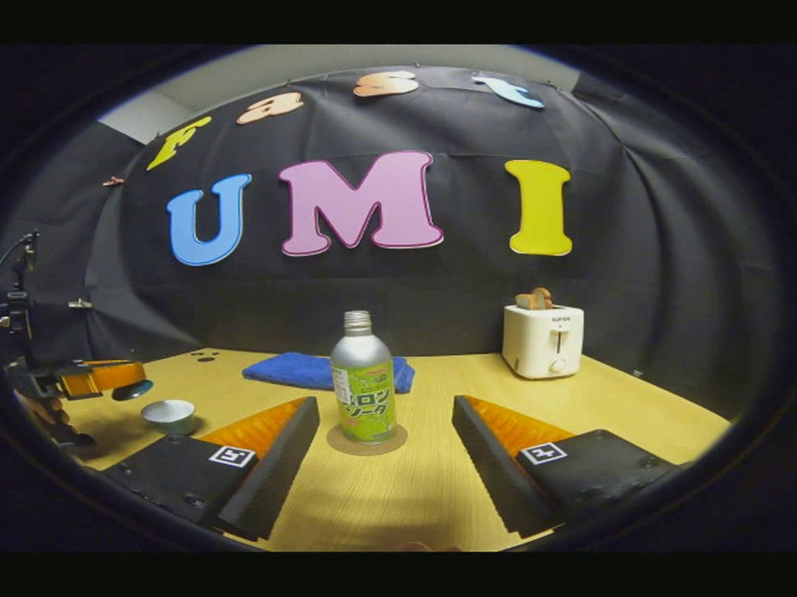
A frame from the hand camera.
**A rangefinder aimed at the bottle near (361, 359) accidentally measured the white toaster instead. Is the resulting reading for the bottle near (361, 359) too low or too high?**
Too high

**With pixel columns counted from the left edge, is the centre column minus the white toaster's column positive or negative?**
Negative

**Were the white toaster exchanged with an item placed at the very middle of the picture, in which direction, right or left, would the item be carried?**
Right

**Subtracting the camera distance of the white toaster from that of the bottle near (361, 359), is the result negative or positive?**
Negative

